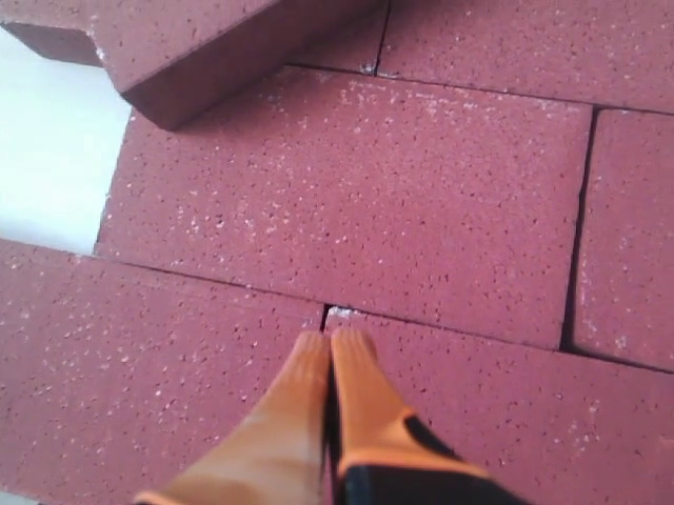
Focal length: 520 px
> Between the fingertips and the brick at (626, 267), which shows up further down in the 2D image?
the fingertips
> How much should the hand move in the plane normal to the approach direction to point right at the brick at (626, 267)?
right 135 mm, then down 28 mm
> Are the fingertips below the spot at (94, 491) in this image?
no
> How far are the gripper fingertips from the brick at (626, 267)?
180 mm
